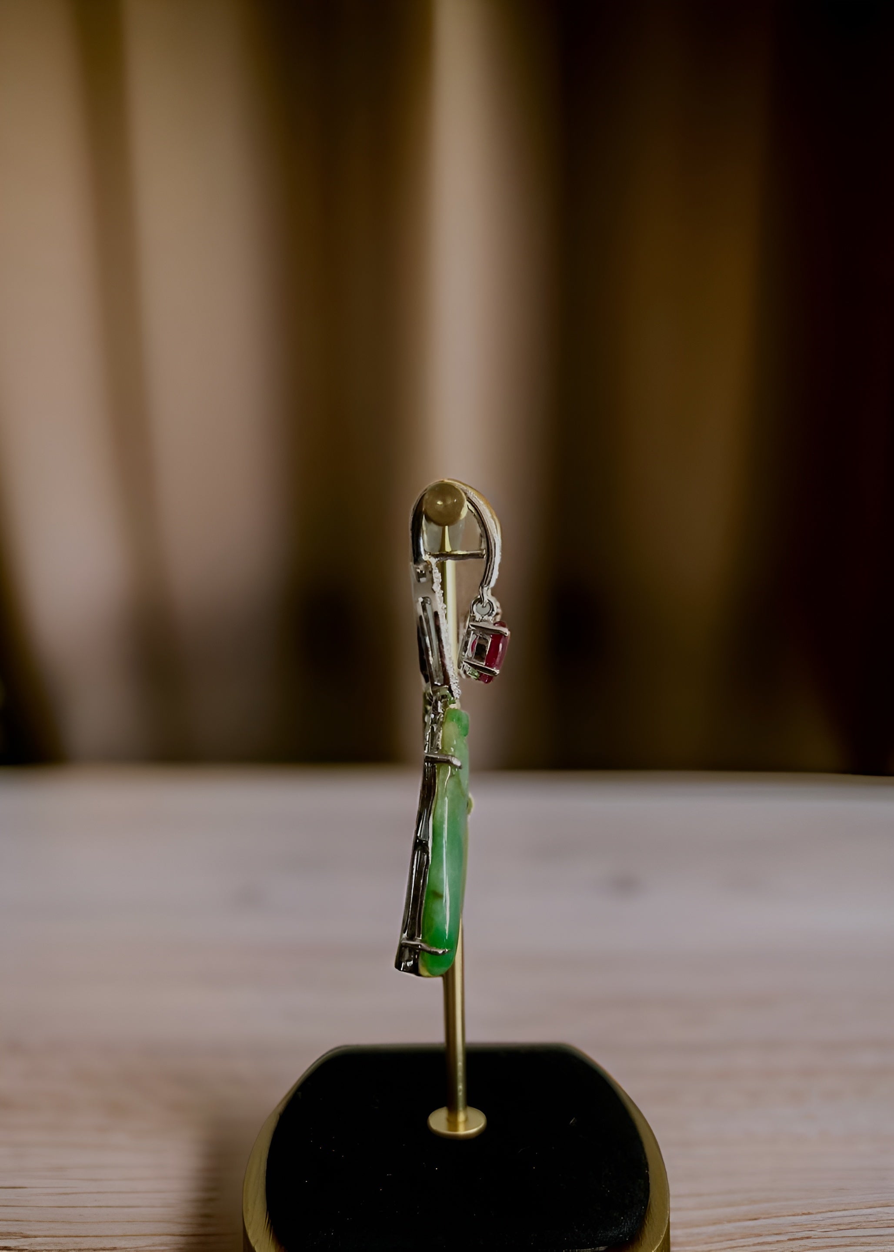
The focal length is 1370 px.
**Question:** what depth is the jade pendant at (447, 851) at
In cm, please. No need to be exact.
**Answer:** The depth of the jade pendant at (447, 851) is 12 cm.

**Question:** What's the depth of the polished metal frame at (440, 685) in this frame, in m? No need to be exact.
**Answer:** From the viewpoint of this photo, the polished metal frame at (440, 685) is 0.13 m away.

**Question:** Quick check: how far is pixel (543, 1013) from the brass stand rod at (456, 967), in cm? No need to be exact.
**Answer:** A straight line from pixel (543, 1013) to the brass stand rod at (456, 967) would be 5 cm long.

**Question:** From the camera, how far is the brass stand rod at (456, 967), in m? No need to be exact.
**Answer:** The estimated depth of the brass stand rod at (456, 967) from the camera is 0.13 m.

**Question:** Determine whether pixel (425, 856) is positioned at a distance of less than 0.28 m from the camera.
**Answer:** yes

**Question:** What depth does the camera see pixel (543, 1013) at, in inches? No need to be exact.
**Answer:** Pixel (543, 1013) is at a depth of 7 in.

